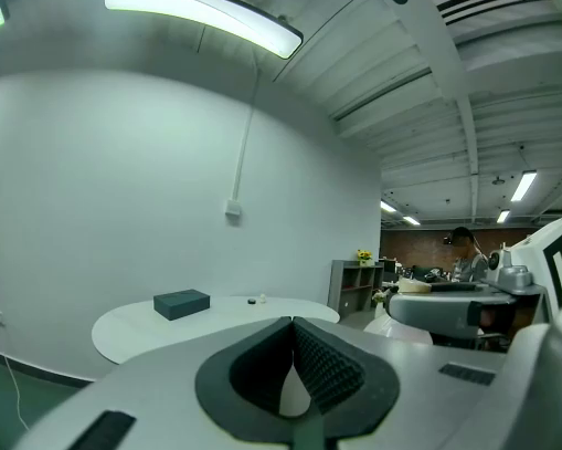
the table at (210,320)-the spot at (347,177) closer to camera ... table at (210,320)
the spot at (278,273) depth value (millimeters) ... 1266
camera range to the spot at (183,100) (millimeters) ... 960
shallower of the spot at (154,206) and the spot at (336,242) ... spot at (154,206)
